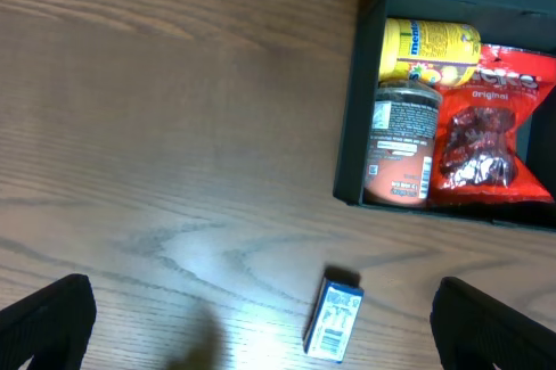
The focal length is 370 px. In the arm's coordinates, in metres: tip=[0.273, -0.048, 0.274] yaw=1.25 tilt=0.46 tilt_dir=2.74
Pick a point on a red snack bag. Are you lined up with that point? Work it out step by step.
Red snack bag: pixel (481, 174)
Where the gripper would land: (247, 197)
Gap right in the image: about 0.213 m
Gap up in the image: about 0.028 m
Image right, in the arm's axes = (cos(yaw), sin(yaw)) = (cos(1.25), sin(1.25)) = (0.315, 0.949)
Image up, in the arm's axes = (-sin(yaw), cos(yaw)) = (-0.949, 0.315)
Move = gap right * image right + gap up * image up = 0.213 * (0.315, 0.949) + 0.028 * (-0.949, 0.315) = (0.041, 0.211) m
Goal = tip + move = (0.273, -0.048) + (0.041, 0.211) = (0.314, 0.163) m
Distance to move = sqrt(0.041^2 + 0.211^2) = 0.215 m
Lined up (within 0.02 m)? 0.215 >= 0.02, so no
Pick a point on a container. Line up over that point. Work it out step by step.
Container: pixel (408, 101)
Where the gripper would land: (247, 197)
Gap right in the image: about 0.134 m
Gap up in the image: about 0.088 m
Image right, in the arm's axes = (cos(yaw), sin(yaw)) = (cos(1.25), sin(1.25)) = (0.315, 0.949)
Image up, in the arm's axes = (-sin(yaw), cos(yaw)) = (-0.949, 0.315)
Move = gap right * image right + gap up * image up = 0.134 * (0.315, 0.949) + 0.088 * (-0.949, 0.315) = (-0.041, 0.155) m
Goal = tip + move = (0.273, -0.048) + (-0.041, 0.155) = (0.232, 0.107) m
Distance to move = sqrt((-0.041)^2 + 0.155^2) = 0.160 m
Lined up to begin with (within 0.02 m)? 0.160 >= 0.02, so no
